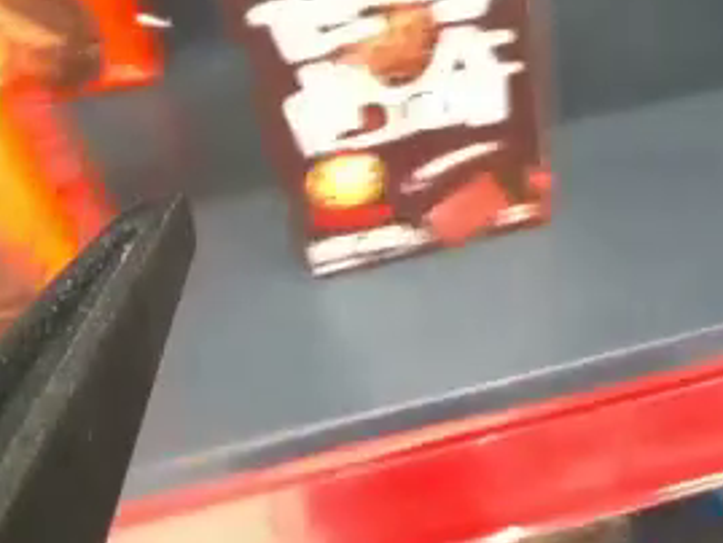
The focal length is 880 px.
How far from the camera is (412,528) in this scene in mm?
230

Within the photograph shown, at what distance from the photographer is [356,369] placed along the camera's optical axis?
0.244 meters

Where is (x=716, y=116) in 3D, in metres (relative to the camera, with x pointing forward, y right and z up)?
(0.315, 0.134, 0.058)

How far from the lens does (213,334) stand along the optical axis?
0.265 m

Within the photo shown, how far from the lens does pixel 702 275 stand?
250 millimetres

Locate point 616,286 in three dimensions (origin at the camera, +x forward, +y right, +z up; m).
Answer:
(0.252, 0.076, -0.004)

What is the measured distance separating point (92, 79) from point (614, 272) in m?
0.262

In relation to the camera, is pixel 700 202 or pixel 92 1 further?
pixel 92 1

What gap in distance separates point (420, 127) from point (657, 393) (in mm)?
101

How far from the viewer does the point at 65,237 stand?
24.6 cm

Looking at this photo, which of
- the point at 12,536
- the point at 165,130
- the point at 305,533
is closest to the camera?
the point at 12,536

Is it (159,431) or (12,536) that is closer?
(12,536)

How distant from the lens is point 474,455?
225 mm

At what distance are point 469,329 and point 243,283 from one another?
77mm

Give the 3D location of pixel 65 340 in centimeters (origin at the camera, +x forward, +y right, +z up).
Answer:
(10.5, -3.4, -0.8)

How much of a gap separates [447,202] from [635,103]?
110 millimetres

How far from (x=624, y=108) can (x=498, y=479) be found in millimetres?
170

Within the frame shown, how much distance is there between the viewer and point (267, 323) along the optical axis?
0.265 meters

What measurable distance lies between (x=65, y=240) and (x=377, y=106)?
9.3cm

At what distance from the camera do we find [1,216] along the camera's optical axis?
23.5cm

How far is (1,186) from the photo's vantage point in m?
0.230

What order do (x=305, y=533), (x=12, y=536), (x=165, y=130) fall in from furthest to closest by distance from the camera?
(x=165, y=130) → (x=305, y=533) → (x=12, y=536)

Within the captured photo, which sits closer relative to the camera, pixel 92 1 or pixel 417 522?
pixel 417 522
